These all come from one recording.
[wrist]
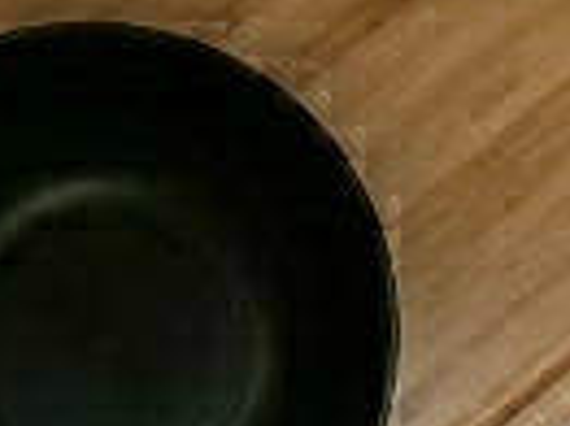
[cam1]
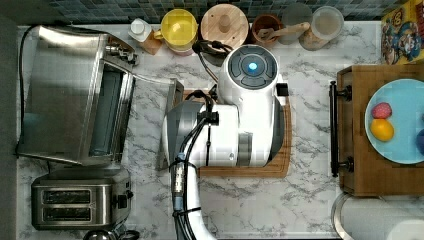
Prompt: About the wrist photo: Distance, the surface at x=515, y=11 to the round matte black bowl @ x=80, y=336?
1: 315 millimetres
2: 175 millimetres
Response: 2

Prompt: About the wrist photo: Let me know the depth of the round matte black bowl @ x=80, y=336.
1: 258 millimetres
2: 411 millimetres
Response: 2

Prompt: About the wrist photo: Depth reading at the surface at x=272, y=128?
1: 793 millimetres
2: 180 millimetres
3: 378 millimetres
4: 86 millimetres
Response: 3

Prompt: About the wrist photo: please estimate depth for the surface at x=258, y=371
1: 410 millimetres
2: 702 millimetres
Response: 1

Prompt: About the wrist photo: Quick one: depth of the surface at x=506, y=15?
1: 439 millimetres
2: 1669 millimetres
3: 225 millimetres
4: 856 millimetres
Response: 1

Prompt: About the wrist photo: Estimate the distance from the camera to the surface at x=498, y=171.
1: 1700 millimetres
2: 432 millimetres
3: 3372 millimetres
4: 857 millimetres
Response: 2

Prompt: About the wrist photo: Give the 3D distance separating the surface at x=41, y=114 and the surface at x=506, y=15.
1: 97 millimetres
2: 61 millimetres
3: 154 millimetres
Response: 3

